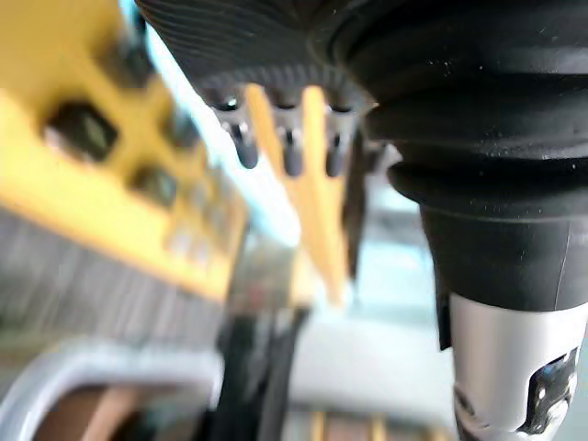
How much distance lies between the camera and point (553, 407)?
0.318 feet

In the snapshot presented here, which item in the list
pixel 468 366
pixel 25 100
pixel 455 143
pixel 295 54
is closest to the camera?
pixel 455 143

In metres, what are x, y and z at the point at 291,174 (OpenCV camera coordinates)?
(-0.008, -0.040, 0.199)

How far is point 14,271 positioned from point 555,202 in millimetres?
898

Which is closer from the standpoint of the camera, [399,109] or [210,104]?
[399,109]

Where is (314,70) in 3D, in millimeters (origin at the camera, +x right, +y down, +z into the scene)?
(4, -51, 88)

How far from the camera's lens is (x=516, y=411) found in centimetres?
9.8

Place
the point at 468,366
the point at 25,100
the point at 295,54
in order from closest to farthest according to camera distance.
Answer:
1. the point at 295,54
2. the point at 468,366
3. the point at 25,100

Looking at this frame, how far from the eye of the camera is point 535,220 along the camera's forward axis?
2.34 inches

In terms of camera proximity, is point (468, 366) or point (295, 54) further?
point (468, 366)

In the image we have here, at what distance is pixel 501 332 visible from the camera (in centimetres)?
8.4

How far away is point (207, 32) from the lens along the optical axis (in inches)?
2.94

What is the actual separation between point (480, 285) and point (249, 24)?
94 millimetres

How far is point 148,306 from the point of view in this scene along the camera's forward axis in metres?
1.045

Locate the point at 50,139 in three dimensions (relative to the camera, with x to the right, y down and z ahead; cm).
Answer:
(-42.3, -15.3, 46.5)

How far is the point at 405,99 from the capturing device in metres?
0.060

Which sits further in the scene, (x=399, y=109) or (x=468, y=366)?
(x=468, y=366)

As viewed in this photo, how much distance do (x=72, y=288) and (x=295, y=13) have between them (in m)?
0.959

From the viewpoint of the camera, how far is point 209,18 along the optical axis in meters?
0.071

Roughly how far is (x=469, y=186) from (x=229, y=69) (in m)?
0.077

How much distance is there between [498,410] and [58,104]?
0.674 meters

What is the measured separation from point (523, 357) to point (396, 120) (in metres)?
0.083

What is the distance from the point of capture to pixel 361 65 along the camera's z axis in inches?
2.51
